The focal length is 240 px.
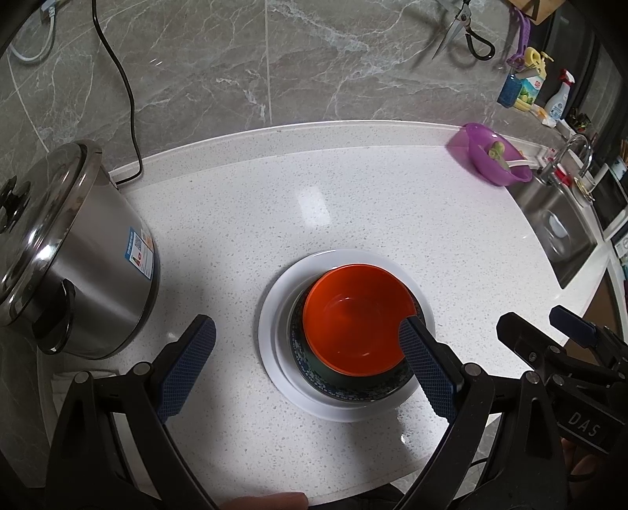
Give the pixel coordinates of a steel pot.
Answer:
(86, 258)

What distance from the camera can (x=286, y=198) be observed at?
440 mm

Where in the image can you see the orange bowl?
(353, 314)

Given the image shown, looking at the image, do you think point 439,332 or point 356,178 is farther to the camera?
point 356,178

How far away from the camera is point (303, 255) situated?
1.246ft

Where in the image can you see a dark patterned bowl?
(345, 386)

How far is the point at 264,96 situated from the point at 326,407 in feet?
1.77

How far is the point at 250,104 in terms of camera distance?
404 millimetres

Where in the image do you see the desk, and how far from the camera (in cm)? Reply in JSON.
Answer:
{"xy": [353, 188], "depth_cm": 45.9}

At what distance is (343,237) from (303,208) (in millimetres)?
90

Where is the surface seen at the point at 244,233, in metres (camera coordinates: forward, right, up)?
(0.400, -0.111, 0.041)

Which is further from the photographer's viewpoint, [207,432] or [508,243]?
[508,243]

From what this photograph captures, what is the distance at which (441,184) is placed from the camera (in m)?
0.48

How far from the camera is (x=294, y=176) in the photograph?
470 millimetres

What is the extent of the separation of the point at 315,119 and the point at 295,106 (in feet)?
0.19

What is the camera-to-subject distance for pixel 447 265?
380mm

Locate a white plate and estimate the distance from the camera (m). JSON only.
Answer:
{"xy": [275, 353], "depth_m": 0.300}

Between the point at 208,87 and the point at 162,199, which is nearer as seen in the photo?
the point at 208,87

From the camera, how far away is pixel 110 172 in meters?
0.40

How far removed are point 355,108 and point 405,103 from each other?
0.13m

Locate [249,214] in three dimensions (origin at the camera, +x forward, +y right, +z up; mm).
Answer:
(419, -108, 77)

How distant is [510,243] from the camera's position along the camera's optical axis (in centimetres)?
41.4
